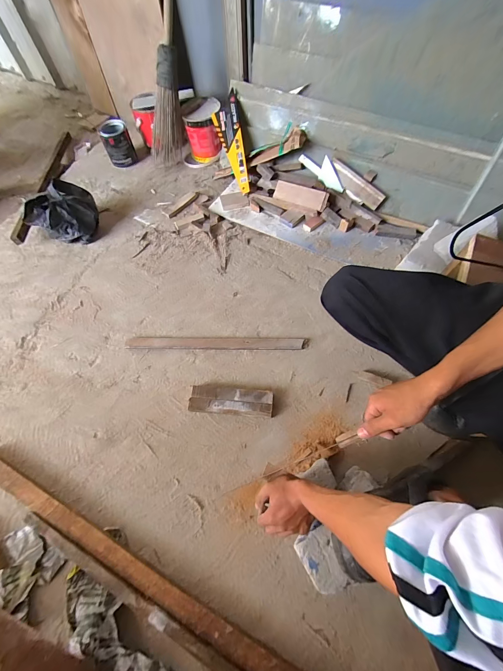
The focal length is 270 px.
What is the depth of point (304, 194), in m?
0.924
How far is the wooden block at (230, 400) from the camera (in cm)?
68.7
